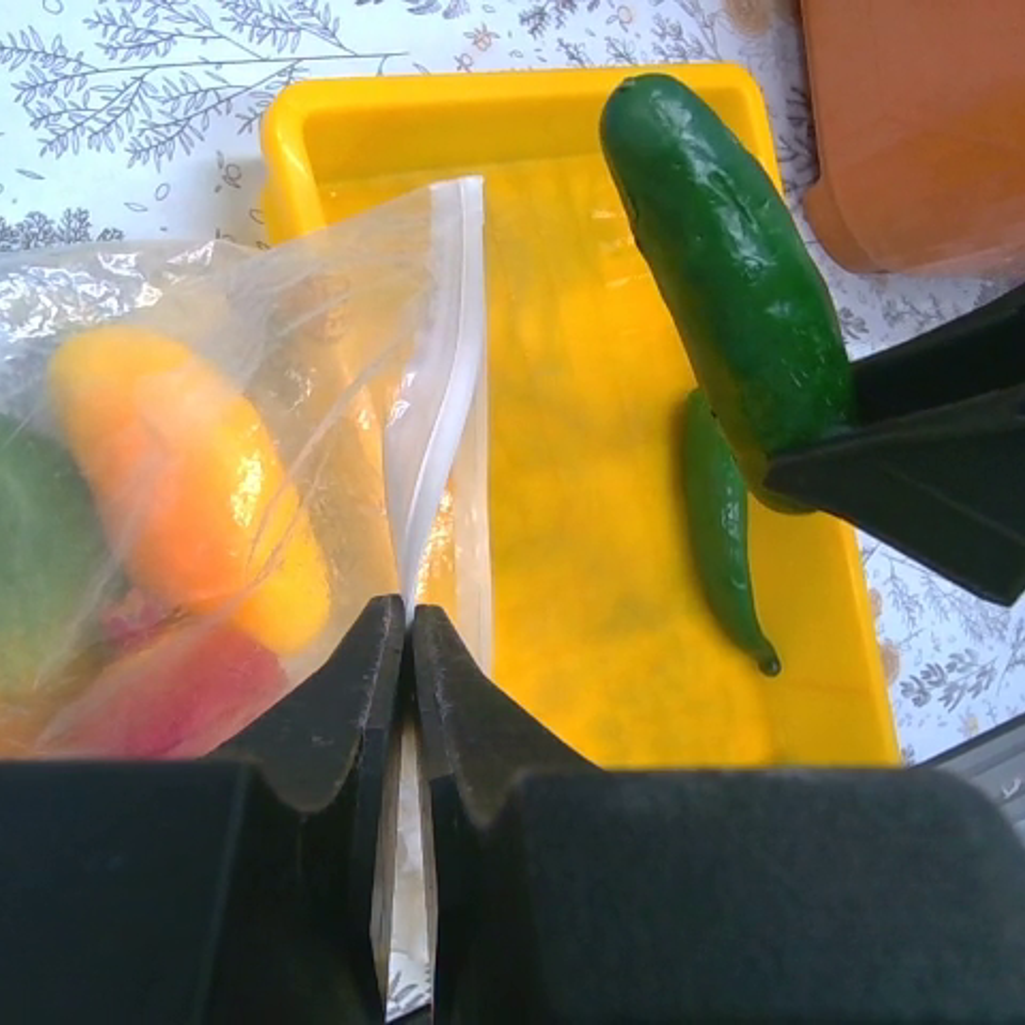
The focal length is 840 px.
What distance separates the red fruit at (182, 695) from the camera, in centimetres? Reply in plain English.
The red fruit at (182, 695) has a depth from the camera of 22.3 cm.
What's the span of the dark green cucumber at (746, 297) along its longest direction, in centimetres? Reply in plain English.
The longest side of the dark green cucumber at (746, 297) is approximately 12.1 cm.
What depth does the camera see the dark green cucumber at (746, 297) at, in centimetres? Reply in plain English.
The camera sees the dark green cucumber at (746, 297) at a depth of 23.8 cm.
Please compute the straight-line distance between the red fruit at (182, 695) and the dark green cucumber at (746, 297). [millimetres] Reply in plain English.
Going straight from the red fruit at (182, 695) to the dark green cucumber at (746, 297) covers 192 mm.
